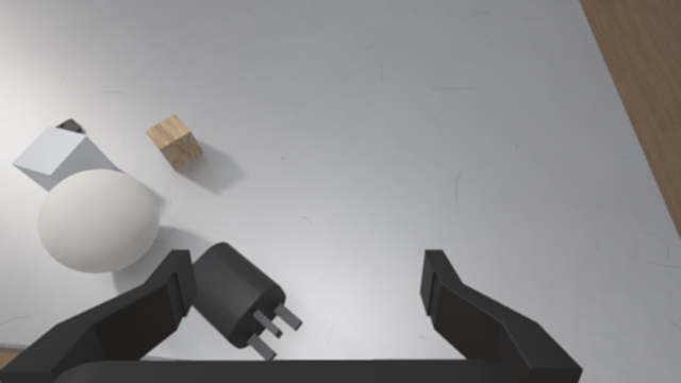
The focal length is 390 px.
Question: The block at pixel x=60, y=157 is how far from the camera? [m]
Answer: 0.280 m

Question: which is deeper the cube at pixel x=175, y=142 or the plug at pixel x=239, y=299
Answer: The cube

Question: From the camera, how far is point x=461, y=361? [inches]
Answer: 3.5 in

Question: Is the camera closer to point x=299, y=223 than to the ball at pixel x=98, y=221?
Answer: No

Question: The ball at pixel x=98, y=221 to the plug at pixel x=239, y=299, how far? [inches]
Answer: 3.7 in

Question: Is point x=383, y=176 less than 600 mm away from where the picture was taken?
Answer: Yes

